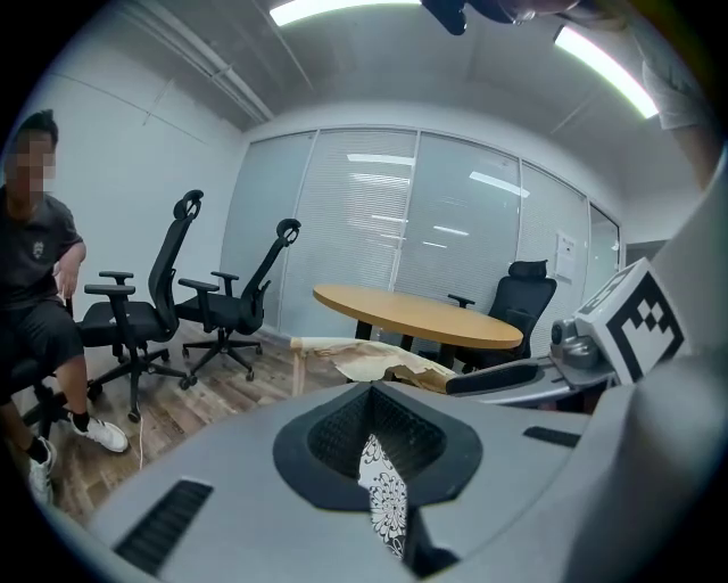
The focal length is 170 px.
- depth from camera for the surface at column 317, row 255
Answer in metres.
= 1.56
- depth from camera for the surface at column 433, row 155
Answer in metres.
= 1.28
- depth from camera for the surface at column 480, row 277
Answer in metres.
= 1.31
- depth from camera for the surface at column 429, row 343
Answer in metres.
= 1.38
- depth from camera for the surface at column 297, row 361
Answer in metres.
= 0.34
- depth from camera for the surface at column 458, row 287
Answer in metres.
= 1.35
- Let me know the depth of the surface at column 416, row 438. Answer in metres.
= 0.06
